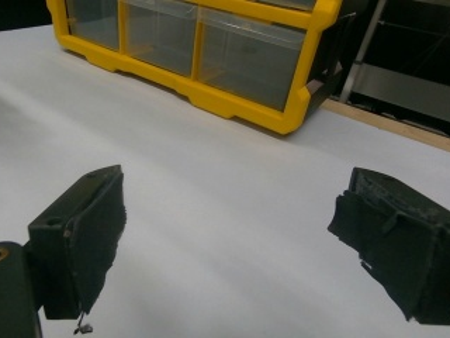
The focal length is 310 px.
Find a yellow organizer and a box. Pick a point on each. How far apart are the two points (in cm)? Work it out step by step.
Yellow organizer: at (227, 51), depth: about 32.4 cm
Box: at (161, 19), depth: about 35.3 cm
Offset in the image plane: about 8.9 cm
Depth offset = 35.3 - 32.4 = 2.9 cm
Distance = sqrt(offset in the image plane^2 + depth offset^2) = sqrt(8.9^2 + 2.9^2) = 9.4 cm
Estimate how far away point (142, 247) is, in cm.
19.7
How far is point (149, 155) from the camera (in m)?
0.278
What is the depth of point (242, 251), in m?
0.202
